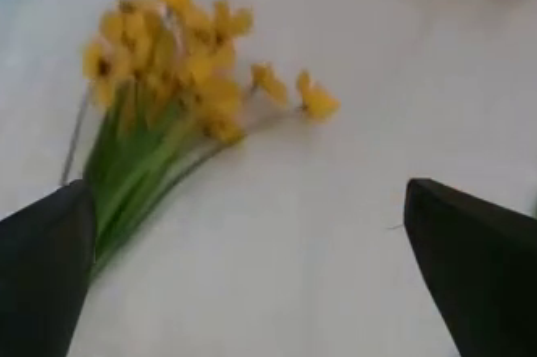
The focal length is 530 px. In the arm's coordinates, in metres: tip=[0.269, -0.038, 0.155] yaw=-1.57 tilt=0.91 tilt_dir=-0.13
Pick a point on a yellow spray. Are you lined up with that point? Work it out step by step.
Yellow spray: pixel (175, 84)
Going straight down, the gripper lands at: (170, 336)
Offset right in the image ≈ -0.005 m
Offset up in the image ≈ 0.116 m
Image right, in the arm's axes = (cos(yaw), sin(yaw)) = (cos(-1.57), sin(-1.57)) = (0.001, -1.000)
Image up, in the arm's axes = (-sin(yaw), cos(yaw)) = (1.000, 0.001)
Move = offset right * image right + offset up * image up = -0.005 * (0.001, -1.000) + 0.116 * (1.000, 0.001) = (0.116, 0.005) m
New position = tip + move = (0.269, -0.038) + (0.116, 0.005) = (0.385, -0.033) m
Distance to move = sqrt(0.116^2 + 0.005^2) = 0.116 m
Lined up (within 0.02 m)? 0.116 >= 0.02, so no
